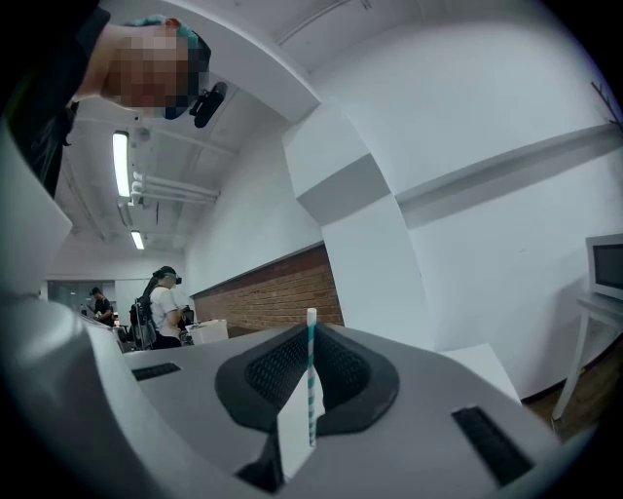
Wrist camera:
In this photo, of the teal-and-white striped straw at pixel (311,335) and the spot at (392,162), the one closer to the camera is the teal-and-white striped straw at pixel (311,335).
The spot at (196,247) has a depth from the camera of 2.874 meters.
The spot at (205,155) is at a depth of 1.602 meters.
